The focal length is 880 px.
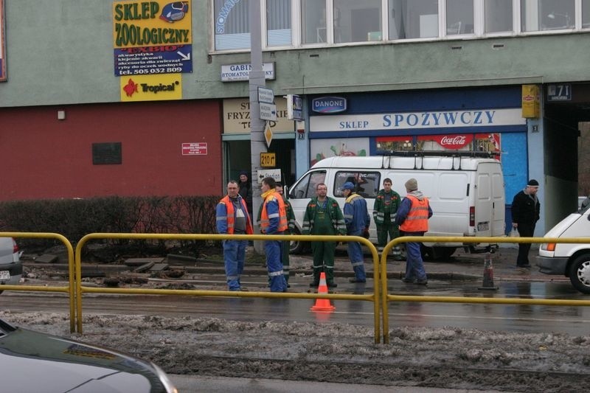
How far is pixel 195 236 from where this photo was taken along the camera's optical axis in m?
9.33

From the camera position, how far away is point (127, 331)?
9.66m

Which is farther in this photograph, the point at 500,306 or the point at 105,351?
the point at 500,306

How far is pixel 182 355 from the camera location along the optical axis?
27.9 feet

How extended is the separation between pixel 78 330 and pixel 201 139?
1631cm

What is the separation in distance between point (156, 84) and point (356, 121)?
19.6 ft

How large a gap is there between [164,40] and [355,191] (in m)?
8.45

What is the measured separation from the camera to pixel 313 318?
10.9 meters

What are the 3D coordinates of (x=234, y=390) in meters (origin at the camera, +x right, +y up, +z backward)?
(-0.51, -1.66, -7.50)

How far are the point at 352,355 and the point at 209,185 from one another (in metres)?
17.5

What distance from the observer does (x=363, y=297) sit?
28.6 ft

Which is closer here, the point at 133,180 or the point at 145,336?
the point at 145,336

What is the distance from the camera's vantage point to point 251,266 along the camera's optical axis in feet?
44.2

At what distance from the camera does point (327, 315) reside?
1119 centimetres

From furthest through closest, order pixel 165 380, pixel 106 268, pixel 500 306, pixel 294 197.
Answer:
pixel 294 197 > pixel 106 268 > pixel 500 306 > pixel 165 380

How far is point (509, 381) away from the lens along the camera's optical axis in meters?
7.45

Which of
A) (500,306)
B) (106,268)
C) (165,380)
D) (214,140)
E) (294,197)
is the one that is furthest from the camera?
(214,140)

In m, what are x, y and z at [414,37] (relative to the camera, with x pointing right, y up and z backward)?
(3.23, 4.30, -23.73)

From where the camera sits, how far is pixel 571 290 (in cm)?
1514

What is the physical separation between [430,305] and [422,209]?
3.42 meters

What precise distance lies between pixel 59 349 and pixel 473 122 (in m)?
19.5

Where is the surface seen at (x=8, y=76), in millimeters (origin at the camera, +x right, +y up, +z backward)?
(-8837, 3708, -27016)

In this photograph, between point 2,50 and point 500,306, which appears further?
point 2,50
